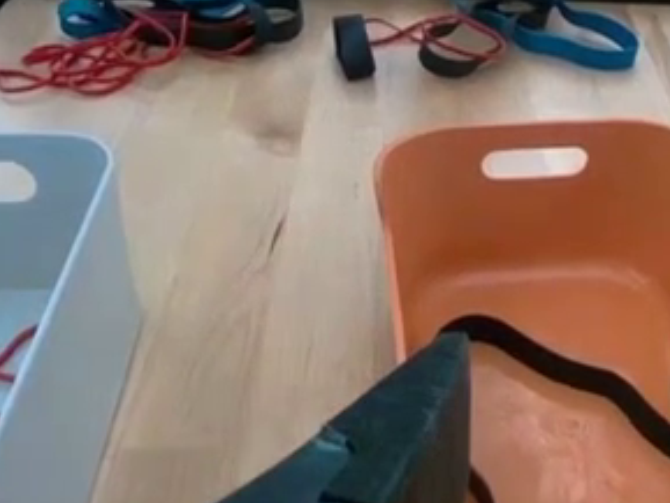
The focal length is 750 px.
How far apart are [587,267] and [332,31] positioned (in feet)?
0.963

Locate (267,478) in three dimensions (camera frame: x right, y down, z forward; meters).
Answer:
(-0.005, 0.020, 0.068)

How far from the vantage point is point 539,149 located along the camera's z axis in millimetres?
332

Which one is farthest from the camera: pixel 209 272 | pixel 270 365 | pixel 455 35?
pixel 455 35

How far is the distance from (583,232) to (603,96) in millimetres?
175

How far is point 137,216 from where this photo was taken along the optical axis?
40.9 cm

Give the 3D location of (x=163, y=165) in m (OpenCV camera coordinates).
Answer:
(-0.091, -0.047, 0.441)

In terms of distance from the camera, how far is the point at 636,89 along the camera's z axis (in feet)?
1.573

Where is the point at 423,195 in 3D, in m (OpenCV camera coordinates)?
(0.038, -0.024, 0.321)

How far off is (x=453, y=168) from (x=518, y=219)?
42mm

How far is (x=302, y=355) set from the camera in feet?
1.085

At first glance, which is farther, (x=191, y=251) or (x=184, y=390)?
(x=191, y=251)

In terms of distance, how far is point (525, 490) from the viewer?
26.9cm

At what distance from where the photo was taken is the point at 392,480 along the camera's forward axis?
0.065m

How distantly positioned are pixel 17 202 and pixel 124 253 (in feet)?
0.172

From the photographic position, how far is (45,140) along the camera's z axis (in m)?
0.320

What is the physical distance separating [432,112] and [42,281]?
0.236 m

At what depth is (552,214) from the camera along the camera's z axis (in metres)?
0.335

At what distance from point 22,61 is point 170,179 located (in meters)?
0.176

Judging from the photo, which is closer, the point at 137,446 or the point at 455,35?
the point at 137,446

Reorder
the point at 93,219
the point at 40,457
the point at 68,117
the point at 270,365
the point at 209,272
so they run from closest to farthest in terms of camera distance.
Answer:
the point at 40,457 < the point at 93,219 < the point at 270,365 < the point at 209,272 < the point at 68,117

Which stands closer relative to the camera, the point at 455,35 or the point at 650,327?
the point at 650,327

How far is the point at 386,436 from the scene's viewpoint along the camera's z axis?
7.3cm
